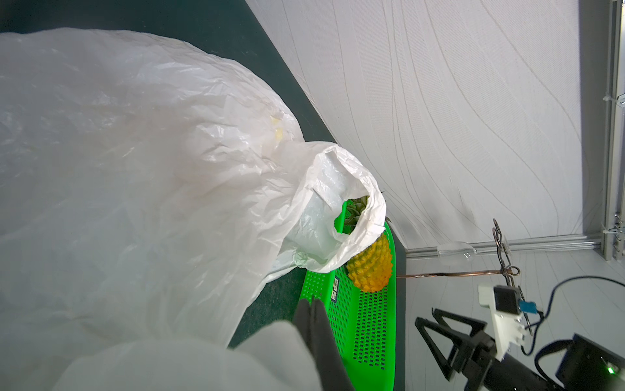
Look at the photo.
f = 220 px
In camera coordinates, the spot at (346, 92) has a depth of 23.4 inches.
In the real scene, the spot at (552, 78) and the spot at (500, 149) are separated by 6.8 inches, point to point.
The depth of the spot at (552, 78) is 17.9 inches.
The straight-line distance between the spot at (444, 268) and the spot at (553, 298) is 11.3 inches.
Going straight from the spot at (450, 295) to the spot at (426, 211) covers 11.4 inches.
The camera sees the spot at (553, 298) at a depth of 25.8 inches.
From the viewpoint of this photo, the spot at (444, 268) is 33.6 inches away.
